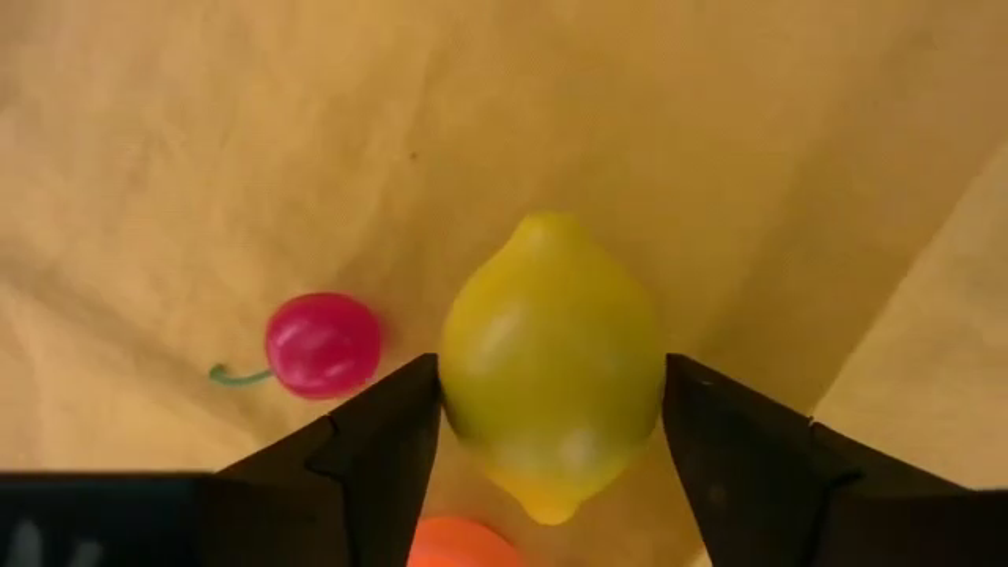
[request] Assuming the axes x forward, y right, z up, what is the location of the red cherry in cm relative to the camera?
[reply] [11.1, -4.0, -1.2]
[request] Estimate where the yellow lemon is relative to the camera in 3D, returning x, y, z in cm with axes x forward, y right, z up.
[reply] [8.9, 0.7, -1.3]
